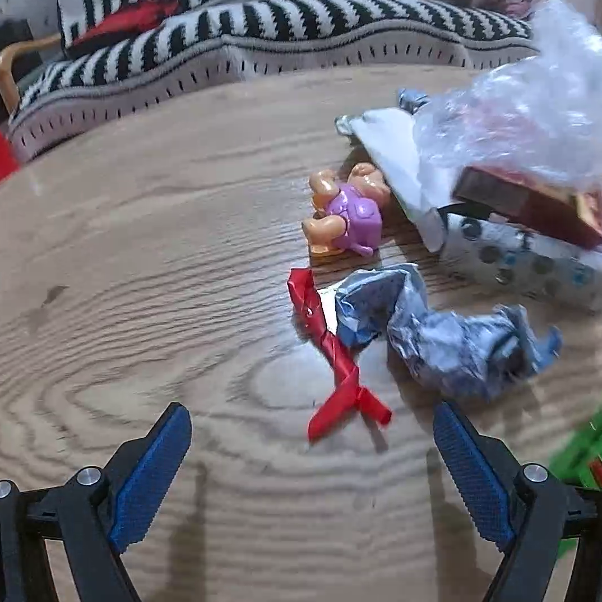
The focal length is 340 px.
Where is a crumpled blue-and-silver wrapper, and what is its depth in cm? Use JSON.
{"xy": [441, 335], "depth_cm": 12.1}
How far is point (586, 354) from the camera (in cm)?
13.7
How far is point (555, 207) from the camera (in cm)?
13.4
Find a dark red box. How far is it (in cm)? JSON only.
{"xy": [531, 201], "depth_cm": 13.9}
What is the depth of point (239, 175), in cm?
22.8
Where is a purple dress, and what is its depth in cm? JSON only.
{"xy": [346, 212], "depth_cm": 16.5}
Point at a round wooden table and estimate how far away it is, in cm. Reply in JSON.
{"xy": [82, 314], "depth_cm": 17.3}
